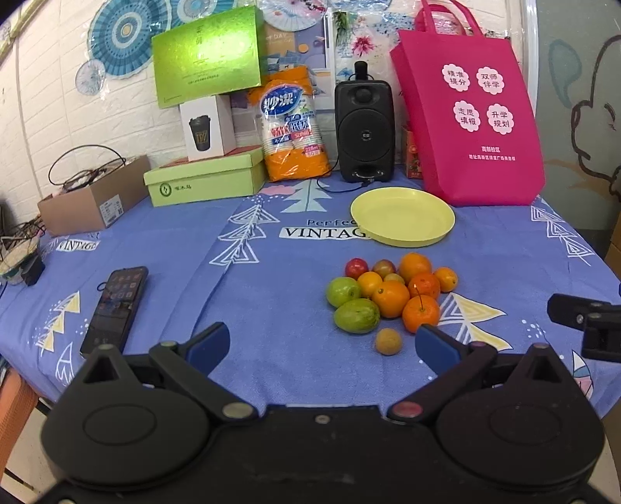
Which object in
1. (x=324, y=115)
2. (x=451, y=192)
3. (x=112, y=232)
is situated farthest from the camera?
(x=324, y=115)

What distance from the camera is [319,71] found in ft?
2.005

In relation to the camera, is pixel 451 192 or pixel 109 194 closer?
pixel 451 192

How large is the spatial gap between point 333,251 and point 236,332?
7.78 inches

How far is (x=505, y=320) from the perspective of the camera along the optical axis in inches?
11.12

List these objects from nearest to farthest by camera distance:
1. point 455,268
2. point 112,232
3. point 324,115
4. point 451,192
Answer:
1. point 455,268
2. point 451,192
3. point 112,232
4. point 324,115

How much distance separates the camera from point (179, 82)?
54.6 cm

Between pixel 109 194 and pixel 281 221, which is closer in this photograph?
pixel 281 221

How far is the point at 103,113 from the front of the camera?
2.082ft

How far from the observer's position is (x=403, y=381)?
245 mm

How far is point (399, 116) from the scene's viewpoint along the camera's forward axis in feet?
2.176

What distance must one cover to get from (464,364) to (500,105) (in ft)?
2.183

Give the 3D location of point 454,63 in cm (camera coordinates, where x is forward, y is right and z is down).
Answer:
(49.2, 30.1, -43.3)

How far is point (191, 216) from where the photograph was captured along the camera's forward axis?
56.8cm

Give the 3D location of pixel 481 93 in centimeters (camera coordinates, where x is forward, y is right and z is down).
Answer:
(49.7, 35.9, -36.2)

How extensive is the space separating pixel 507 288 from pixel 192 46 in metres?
0.786

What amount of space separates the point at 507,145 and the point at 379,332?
52.6 centimetres

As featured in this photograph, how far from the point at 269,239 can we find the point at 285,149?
0.896ft

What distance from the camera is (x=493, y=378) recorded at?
7.8cm

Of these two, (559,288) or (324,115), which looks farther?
(324,115)

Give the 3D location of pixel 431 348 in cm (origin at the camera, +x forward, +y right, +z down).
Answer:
(11.3, 4.7, 4.0)

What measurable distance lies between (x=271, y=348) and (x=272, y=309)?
0.058 meters

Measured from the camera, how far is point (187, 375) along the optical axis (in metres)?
0.072
